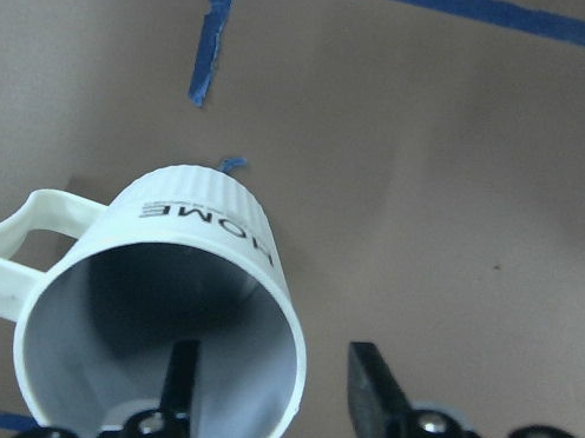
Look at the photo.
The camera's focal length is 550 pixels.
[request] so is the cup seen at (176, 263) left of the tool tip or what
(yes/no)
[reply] yes
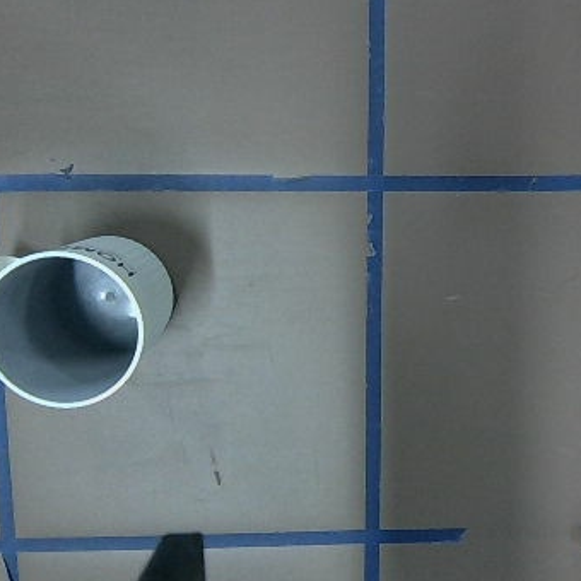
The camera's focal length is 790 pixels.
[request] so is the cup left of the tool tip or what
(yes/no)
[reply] yes
